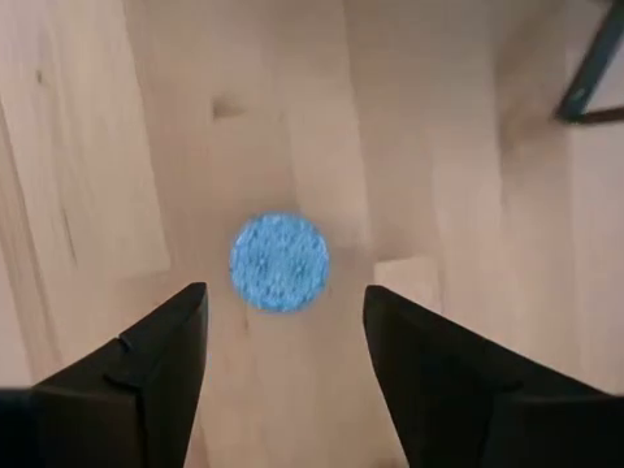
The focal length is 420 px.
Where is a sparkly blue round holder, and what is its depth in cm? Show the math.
Position in the image: (280, 264)
Edges: (230, 262), (328, 262)
Size in the image = 328 − 230 = 98 px
Physical size ≈ 5.9 cm
Depth = focal length × physical size / size in the image = 420 × 5.9 / 98 = 25.3 cm
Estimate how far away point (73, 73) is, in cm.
27.8
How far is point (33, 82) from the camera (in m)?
0.279
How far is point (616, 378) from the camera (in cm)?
30.8
